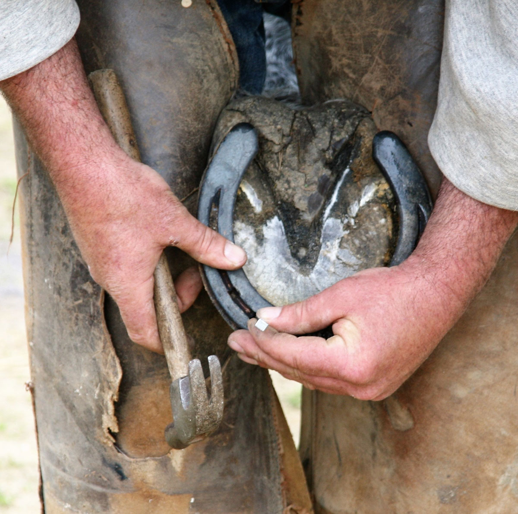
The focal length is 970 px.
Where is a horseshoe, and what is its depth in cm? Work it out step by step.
Pixel: (225, 195)
Endpoints: (202, 222), (424, 179)
Size in the image = sqrt((424 - 202)**2 + (222 - 179)**2) = 226 px
Actual size ~ 14.8 cm
Depth = focal length * actual size / size in the image = 970 * 14.8 / 226 = 63.5 cm
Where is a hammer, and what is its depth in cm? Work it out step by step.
Pixel: (166, 308)
Endpoints: (104, 69), (202, 437)
Size in the image = sqrt((202 - 104)**2 + (437 - 69)**2) = 381 px
Actual size ~ 23.7 cm
Depth = focal length * actual size / size in the image = 970 * 23.7 / 381 = 60.3 cm
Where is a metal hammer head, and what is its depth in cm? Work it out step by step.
Pixel: (195, 404)
Endpoints: (179, 449), (213, 355)
Size in the image = sqrt((213 - 179)**2 + (449 - 355)**2) = 100 px
Actual size ~ 6.1 cm
Depth = focal length * actual size / size in the image = 970 * 6.1 / 100 = 59.2 cm
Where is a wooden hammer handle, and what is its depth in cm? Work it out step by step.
Pixel: (163, 274)
Endpoints: (103, 69), (184, 375)
Size in the image = sqrt((184 - 103)**2 + (375 - 69)**2) = 317 px
Actual size ~ 20.1 cm
Depth = focal length * actual size / size in the image = 970 * 20.1 / 317 = 61.5 cm
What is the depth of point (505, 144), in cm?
56.6
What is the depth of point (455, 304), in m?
0.61
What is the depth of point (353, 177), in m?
0.66
